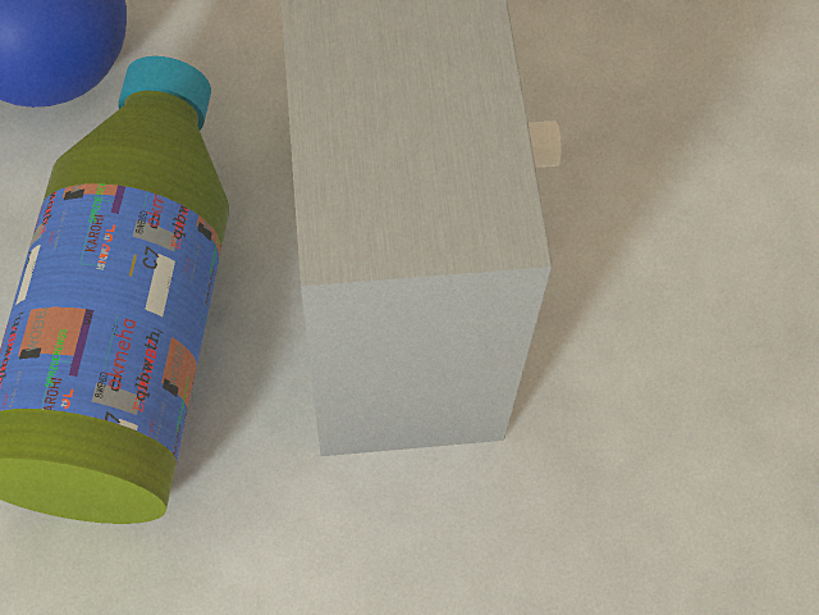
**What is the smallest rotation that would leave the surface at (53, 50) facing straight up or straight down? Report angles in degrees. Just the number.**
65

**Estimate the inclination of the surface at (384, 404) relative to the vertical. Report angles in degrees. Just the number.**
0

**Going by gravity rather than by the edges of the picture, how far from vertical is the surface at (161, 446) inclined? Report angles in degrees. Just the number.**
21

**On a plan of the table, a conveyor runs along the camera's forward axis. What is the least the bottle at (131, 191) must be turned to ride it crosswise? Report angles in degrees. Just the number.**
83

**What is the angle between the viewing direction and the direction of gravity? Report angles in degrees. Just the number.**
26

